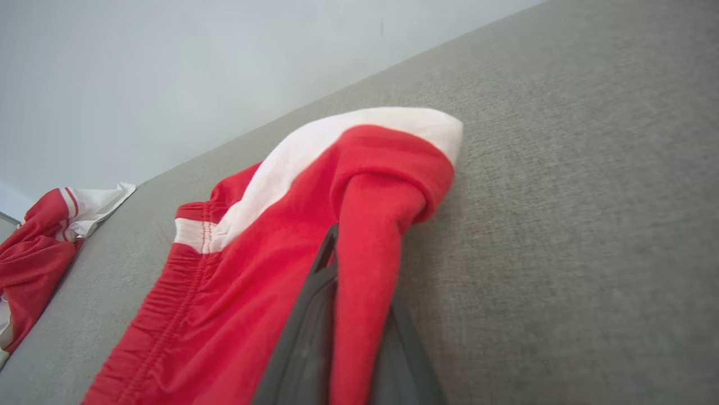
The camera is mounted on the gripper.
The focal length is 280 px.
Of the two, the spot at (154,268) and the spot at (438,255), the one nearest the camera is the spot at (438,255).
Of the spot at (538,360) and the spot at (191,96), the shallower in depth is the spot at (538,360).
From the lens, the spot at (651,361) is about 7.2 centimeters away.
